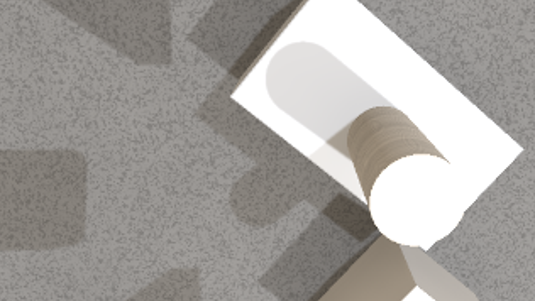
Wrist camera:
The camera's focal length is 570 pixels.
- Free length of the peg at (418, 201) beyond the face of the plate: 55 mm
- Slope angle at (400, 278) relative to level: 90 deg
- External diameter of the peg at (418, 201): 23 mm
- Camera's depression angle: 74 deg
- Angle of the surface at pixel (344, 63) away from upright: 90 deg
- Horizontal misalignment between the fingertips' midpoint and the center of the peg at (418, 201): 22 mm
